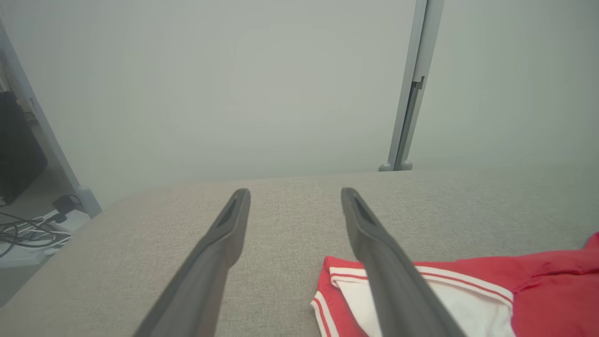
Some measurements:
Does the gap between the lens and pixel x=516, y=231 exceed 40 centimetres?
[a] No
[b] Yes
[a] No
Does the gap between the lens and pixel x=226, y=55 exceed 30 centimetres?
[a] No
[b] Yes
[b] Yes
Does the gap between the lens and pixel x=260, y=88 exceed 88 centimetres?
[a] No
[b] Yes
[a] No
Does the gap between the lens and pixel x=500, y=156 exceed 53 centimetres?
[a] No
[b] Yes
[b] Yes
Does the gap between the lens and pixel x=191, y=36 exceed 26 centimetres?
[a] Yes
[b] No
[a] Yes
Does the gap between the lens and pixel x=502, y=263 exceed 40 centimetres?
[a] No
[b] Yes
[a] No
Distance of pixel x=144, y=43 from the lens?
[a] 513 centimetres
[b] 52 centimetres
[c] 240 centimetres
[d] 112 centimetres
[b] 52 centimetres
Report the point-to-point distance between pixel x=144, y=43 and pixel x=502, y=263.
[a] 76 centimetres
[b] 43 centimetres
[a] 76 centimetres
